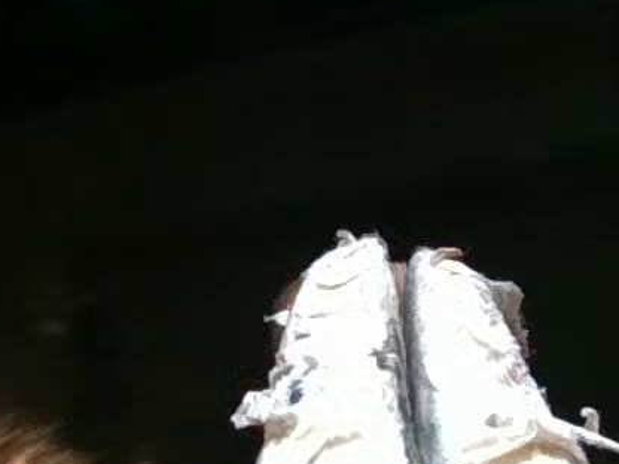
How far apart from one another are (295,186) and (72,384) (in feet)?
0.38

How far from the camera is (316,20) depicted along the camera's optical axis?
15.35 inches

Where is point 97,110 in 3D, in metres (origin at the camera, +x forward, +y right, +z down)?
(0.402, -0.088, -0.049)

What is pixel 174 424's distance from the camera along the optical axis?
1.173 feet

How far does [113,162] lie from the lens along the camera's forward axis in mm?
394

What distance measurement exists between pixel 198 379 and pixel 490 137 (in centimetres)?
14.3

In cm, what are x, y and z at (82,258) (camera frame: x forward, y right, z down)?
(38.6, -9.2, 1.1)

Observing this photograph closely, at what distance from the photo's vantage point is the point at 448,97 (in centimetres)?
36.8

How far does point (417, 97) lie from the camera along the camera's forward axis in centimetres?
37.2

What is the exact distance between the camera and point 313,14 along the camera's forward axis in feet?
1.28

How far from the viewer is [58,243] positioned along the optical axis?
39.0 cm

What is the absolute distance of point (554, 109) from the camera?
358 millimetres

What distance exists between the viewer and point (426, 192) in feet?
1.18

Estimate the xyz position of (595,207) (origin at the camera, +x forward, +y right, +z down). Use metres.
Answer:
(0.344, 0.102, -0.008)

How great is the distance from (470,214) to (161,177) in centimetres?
12.4

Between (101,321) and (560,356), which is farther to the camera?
(101,321)

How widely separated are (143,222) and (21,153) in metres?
0.07

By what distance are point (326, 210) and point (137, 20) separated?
0.12 m

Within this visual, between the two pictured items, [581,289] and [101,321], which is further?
[101,321]

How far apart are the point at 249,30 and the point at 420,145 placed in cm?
8.7
